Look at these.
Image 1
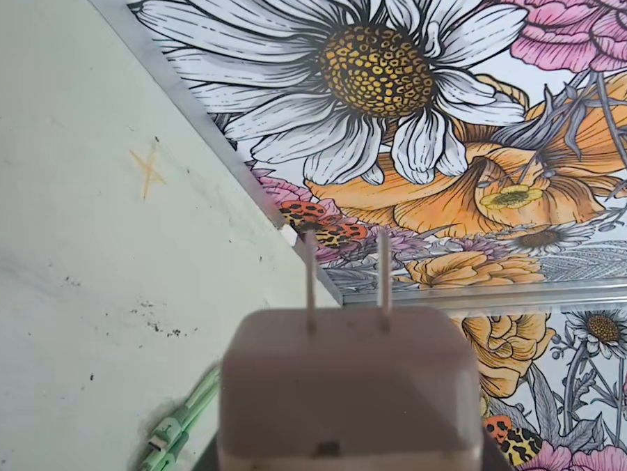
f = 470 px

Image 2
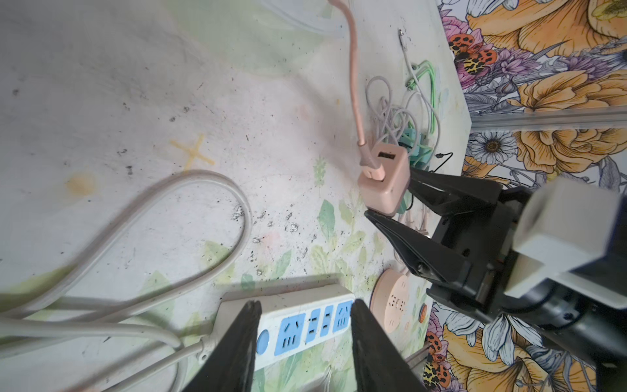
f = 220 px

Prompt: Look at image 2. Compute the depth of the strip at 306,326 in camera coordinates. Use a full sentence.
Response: The distance between the lens and the strip at 306,326 is 9.3 inches.

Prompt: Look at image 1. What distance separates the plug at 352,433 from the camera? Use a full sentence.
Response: Looking through the camera, the plug at 352,433 is about 2.9 inches away.

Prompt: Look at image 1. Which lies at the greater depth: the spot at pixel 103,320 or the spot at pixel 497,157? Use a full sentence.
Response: Between the spot at pixel 103,320 and the spot at pixel 497,157, the greater distance from the camera belongs to the spot at pixel 497,157.

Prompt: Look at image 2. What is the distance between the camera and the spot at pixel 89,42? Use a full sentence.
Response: Looking through the camera, the spot at pixel 89,42 is about 4.8 inches away.

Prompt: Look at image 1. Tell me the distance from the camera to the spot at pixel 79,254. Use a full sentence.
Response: The spot at pixel 79,254 lies at roughly 8.6 inches from the camera.

